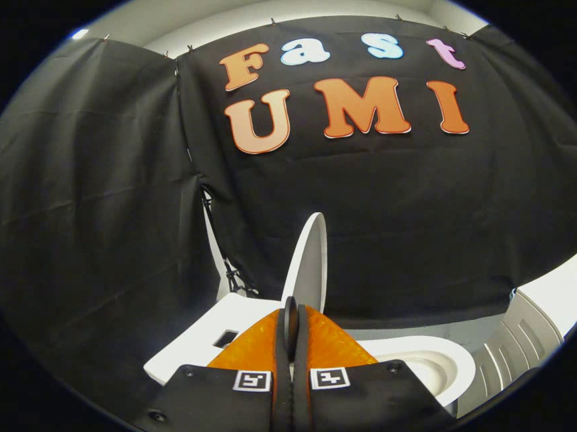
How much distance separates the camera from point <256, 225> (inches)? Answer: 47.4 inches.
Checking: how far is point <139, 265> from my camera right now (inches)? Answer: 29.0 inches.
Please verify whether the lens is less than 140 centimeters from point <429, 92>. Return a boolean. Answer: True
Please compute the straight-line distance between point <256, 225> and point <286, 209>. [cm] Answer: 22.4 centimeters.
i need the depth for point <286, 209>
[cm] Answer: 109.1 centimeters.
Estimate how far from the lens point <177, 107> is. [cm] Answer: 107.0 centimeters.
